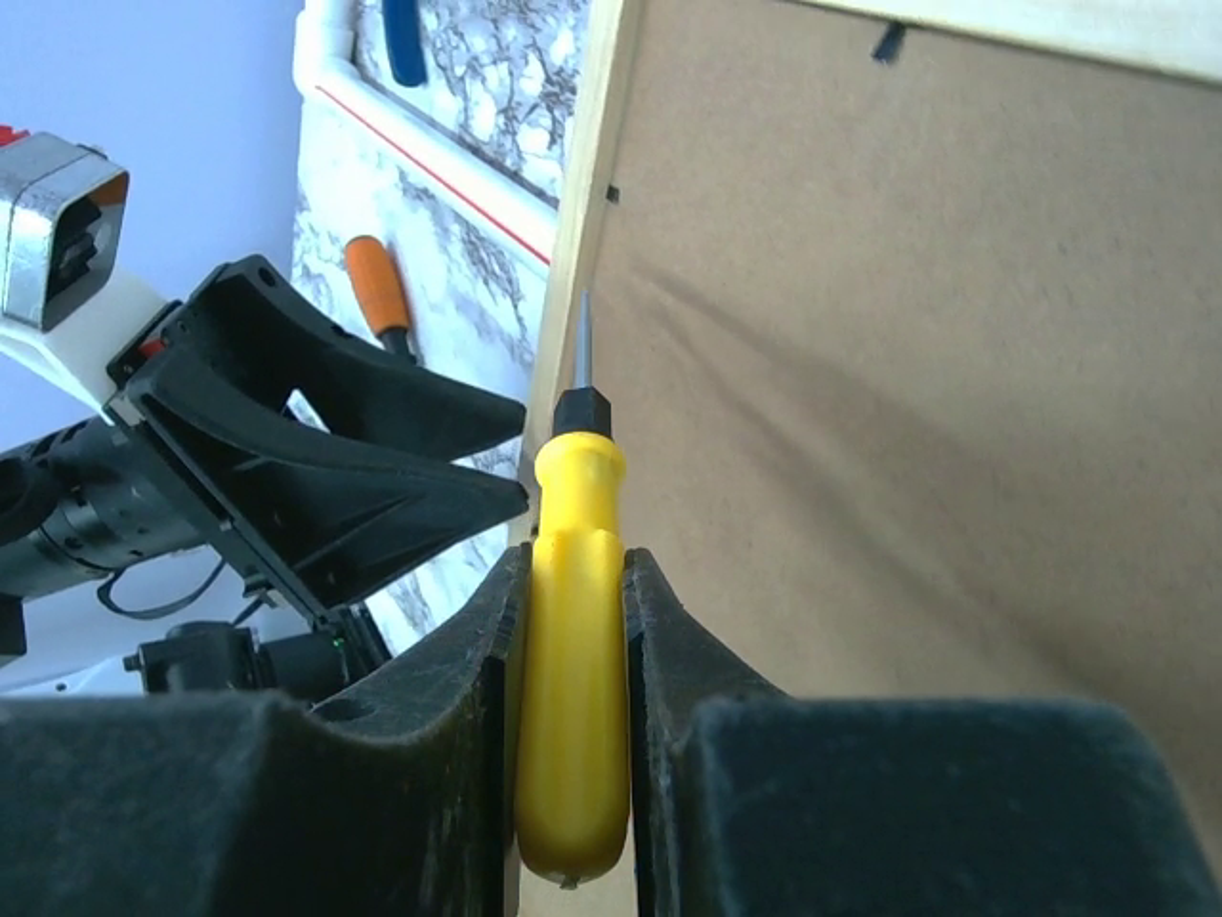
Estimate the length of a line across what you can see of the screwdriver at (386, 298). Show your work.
Actual span ≈ 2.8 cm
Edges: (360, 309), (405, 292)
Apparent span = √((405 − 360)² + (309 − 292)²) = 48 px
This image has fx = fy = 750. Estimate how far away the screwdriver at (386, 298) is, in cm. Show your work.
Depth = focal length × actual span ÷ apparent span = 750 × 2.8 ÷ 48 = 43.8 cm
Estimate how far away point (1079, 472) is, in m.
0.129
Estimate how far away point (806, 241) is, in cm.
16.9
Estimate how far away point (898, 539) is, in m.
0.162
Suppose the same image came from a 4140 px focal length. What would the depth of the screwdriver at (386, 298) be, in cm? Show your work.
Depth = focal length × actual span ÷ apparent span = 4140 × 2.8 ÷ 48 = 241.5 cm
